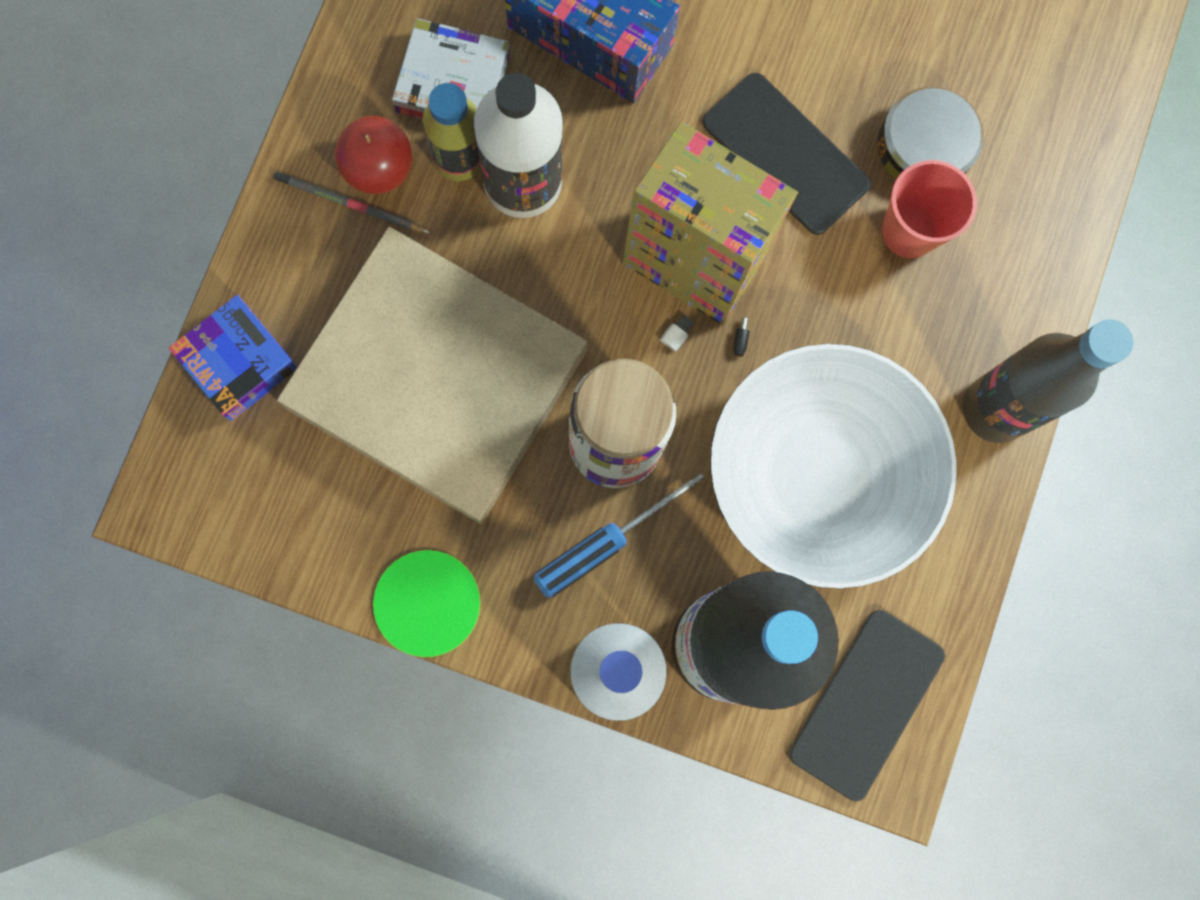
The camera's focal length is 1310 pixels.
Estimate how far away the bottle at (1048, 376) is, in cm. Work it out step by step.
Actual size ≈ 5.8 cm
Edge pixels: (1030, 342), (1067, 412)
Size in the image = √((1067 − 1030)² + (412 − 342)²) = 79 px
Depth = focal length × actual size / size in the image = 1310 × 5.8 / 79 = 96.2 cm
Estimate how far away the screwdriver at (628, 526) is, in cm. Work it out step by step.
Actual size ≈ 16.1 cm
Edge pixels: (540, 587), (702, 475)
Size in the image = √((702 − 540)² + (587 − 475)²) = 197 px
Depth = focal length × actual size / size in the image = 1310 × 16.1 / 197 = 107.1 cm
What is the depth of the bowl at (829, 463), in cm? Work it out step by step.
Actual size ≈ 19.3 cm
Edge pixels: (719, 421), (948, 509)
Size in the image = √((948 − 719)² + (509 − 421)²) = 245 px
Depth = focal length × actual size / size in the image = 1310 × 19.3 / 245 = 103.2 cm
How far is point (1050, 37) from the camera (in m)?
1.162
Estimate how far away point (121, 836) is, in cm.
145.3
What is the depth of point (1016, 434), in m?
1.058
